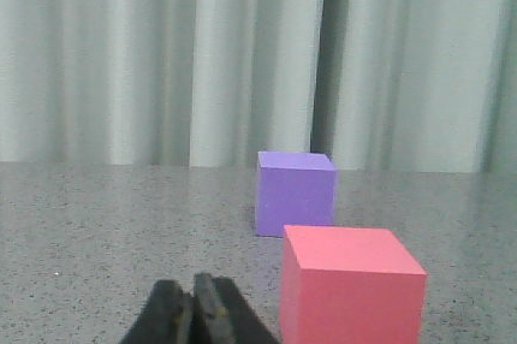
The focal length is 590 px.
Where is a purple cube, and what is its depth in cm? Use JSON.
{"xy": [295, 181], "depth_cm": 47.7}
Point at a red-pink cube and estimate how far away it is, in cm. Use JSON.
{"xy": [351, 282], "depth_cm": 28.3}
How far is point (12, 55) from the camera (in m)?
0.678
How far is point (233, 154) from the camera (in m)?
0.731
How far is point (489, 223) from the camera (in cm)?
54.4
